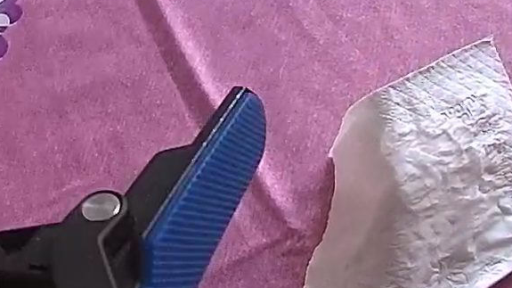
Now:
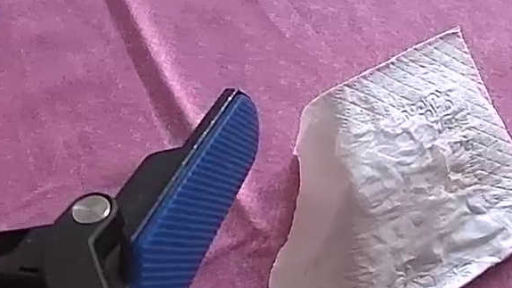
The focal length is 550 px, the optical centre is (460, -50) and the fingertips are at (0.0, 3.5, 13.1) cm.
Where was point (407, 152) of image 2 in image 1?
[446, 152]
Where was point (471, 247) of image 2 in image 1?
[502, 246]
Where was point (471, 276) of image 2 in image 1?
[501, 275]
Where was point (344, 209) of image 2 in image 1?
[386, 206]
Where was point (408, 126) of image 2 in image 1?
[446, 127]
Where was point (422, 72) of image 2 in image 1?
[459, 77]
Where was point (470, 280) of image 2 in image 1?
[500, 278]
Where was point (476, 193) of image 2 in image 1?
[507, 195]
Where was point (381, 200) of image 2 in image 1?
[421, 197]
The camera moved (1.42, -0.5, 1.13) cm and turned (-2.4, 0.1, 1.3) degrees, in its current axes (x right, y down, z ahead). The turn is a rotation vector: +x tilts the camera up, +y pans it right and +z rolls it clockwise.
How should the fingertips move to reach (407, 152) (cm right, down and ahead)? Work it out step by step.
In image 1: (446, 152)
Lens distortion: large, but it has little effect on this depth
With the camera's turn undone = (446, 152) rotated by (2.4, -0.1, -1.3) degrees = (450, 127)
Shift in x = 450 − 407 = 43 px
Pixels from centre = 450 − 460 = -10 px
Depth = (focal length × move right − pixels from centre × move ahead) ÷ shift = (550 × 1.42 − (-10) × 1.13) ÷ 43 = (781 − (-11.3)) ÷ 43 = 792.3 ÷ 43 = 18.4 cm
Right of the camera ≈ -1.9 cm
Down from the camera ≈ 7.1 cm
From the fingertips = (right, down, depth) − fingertips = (-1.9, 7.1, 18.4) − (0.0, 3.5, 13.1) = (-1.9, 3.6, 5.3) cm
Between the fingers? no
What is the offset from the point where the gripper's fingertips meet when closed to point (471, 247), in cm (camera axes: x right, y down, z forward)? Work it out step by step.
In image 1: (502, 246)
Lens distortion: too large to triangulate
Depth by eye ≈ 18.1 cm
Right of the camera ≈ 0.4 cm
Down from the camera ≈ 10.9 cm
From the fingertips = (right, down, depth) − fingertips = (0.4, 10.9, 18.1) − (0.0, 3.5, 13.1) = (0.4, 7.4, 5.0) cm
Between the fingers? no
